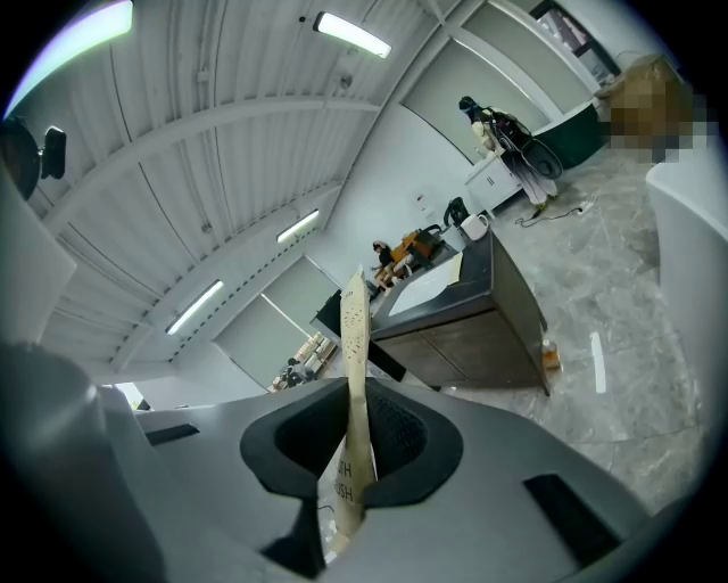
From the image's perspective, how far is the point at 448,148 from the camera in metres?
2.31

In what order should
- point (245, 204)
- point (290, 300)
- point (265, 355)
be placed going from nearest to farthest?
1. point (245, 204)
2. point (265, 355)
3. point (290, 300)

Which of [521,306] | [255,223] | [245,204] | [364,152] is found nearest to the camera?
[521,306]

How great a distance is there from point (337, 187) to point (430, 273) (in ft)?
12.40

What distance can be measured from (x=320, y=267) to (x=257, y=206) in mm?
2897

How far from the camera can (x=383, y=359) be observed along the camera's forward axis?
1.56 metres

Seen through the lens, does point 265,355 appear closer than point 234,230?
No

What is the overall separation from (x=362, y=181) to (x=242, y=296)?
161.93 inches

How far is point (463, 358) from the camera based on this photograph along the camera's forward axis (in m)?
0.70

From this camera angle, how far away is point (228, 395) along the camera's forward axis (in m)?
3.20

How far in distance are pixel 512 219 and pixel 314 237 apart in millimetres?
5015

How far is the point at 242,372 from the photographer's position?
3536 mm

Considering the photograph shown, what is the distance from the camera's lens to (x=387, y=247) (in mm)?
4465

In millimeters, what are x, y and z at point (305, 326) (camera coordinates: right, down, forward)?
(-1579, 963, 4611)

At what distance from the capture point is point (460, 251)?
74.8 cm

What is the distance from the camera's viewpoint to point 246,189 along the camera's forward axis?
1867 mm

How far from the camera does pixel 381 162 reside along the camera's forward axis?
121.47 inches

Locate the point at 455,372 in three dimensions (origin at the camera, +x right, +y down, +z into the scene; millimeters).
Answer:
(519, 451, 833)

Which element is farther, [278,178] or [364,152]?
[364,152]

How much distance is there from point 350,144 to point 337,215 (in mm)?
2028

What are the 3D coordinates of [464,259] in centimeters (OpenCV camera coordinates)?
(44.1, -14.0, 66.8)

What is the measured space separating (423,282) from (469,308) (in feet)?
1.41

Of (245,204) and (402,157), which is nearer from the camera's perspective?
(245,204)
